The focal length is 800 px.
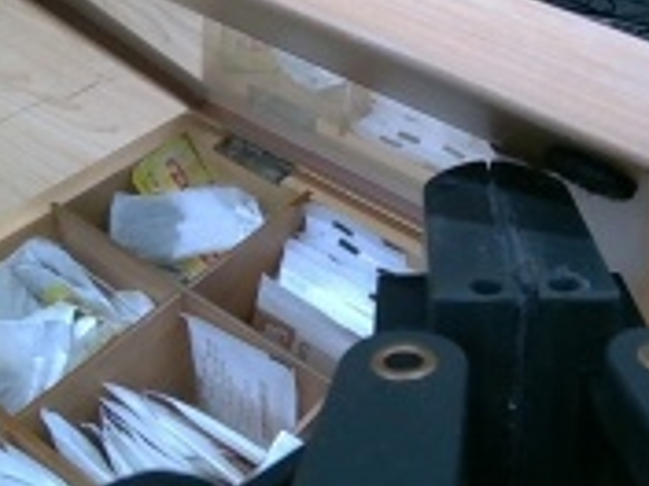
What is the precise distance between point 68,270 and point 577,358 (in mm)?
254

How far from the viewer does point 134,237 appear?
1.069 ft

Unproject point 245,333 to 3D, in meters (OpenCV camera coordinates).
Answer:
(-0.025, 0.029, 0.276)

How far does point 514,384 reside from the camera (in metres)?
0.08

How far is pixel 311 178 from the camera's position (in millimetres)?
337

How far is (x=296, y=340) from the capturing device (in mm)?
291

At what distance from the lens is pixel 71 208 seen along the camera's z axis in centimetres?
32.5

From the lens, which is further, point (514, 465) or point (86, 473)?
point (86, 473)

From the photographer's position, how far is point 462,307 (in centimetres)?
7.6

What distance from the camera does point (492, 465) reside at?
0.08 meters

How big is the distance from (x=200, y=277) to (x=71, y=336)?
0.151ft

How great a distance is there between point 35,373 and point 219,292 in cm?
6.6

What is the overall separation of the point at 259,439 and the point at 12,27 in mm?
391

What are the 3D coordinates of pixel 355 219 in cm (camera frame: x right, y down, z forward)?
(1.4, -1.0, 32.4)

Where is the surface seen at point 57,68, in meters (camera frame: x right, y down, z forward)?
(-0.169, -0.113, 0.529)

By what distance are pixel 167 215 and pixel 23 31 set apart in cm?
29.5

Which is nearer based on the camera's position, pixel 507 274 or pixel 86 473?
pixel 507 274

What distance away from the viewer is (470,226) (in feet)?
0.29

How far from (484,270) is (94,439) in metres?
0.21

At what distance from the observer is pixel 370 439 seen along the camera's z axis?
0.201 ft
